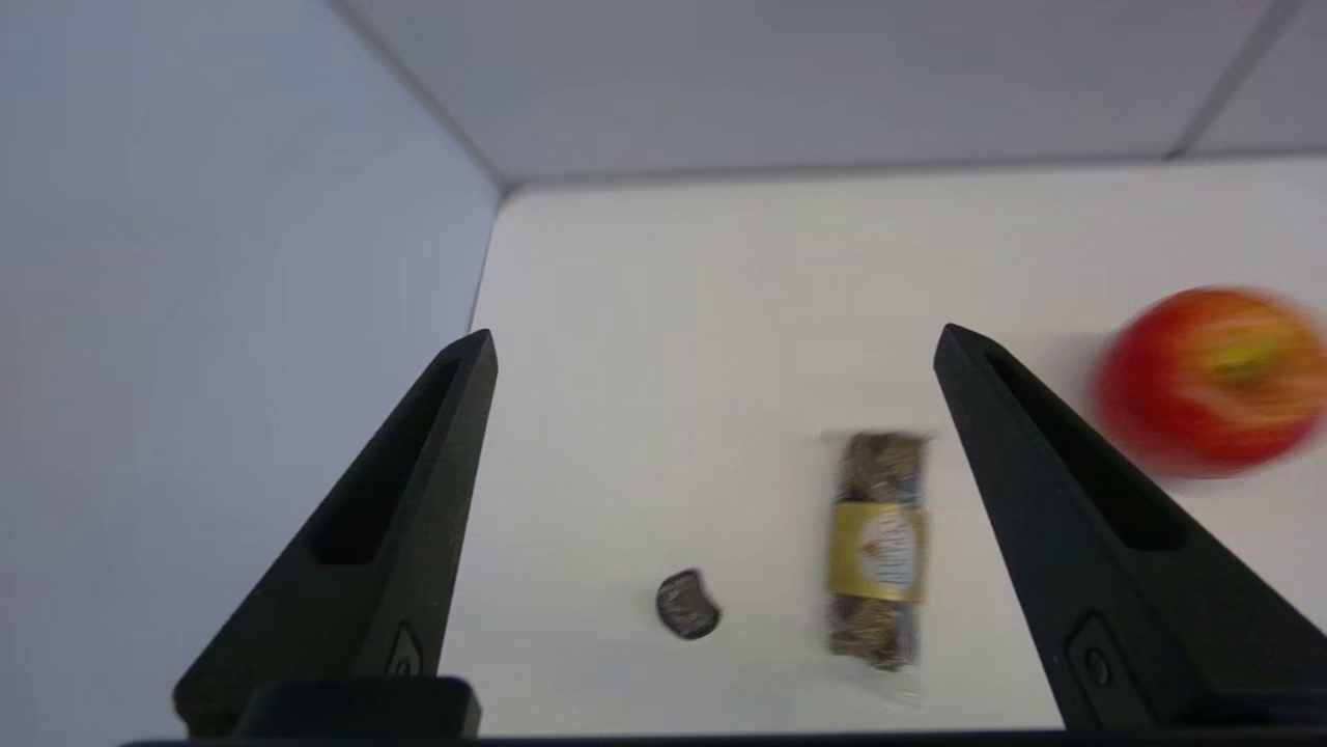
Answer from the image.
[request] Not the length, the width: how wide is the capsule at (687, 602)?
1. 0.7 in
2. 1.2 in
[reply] 2
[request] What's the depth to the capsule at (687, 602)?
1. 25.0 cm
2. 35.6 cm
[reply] 2
